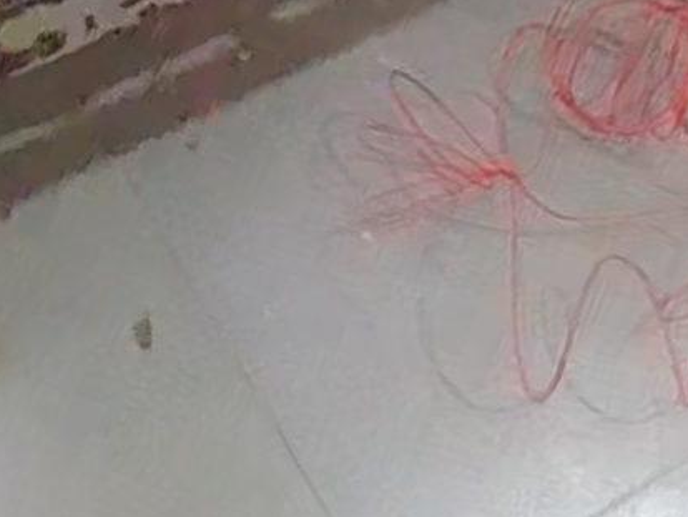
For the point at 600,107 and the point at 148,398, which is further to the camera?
the point at 600,107

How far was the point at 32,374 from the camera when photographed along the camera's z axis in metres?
0.772

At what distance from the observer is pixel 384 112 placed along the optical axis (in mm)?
833

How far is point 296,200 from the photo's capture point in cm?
82.7

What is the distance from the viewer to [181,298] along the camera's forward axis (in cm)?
80.0

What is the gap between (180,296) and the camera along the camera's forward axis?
800mm

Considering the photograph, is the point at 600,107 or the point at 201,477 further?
the point at 600,107

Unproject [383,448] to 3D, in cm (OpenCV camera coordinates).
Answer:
(2.7, 13.2, 79.2)

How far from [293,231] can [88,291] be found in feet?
0.504

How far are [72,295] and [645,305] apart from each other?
0.406m

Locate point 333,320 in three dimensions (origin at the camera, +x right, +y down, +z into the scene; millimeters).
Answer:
(-8, 44, 810)

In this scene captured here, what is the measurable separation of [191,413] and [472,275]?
0.737 ft

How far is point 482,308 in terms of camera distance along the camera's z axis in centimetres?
82.0

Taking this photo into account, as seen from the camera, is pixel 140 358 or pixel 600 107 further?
pixel 600 107

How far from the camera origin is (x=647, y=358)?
81.8 centimetres

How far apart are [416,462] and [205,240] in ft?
0.712

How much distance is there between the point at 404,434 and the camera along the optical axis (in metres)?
0.797

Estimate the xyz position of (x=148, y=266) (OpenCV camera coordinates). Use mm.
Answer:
(-140, 6, 800)

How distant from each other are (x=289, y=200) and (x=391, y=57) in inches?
5.17

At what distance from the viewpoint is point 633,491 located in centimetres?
79.5

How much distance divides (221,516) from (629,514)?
0.279 meters
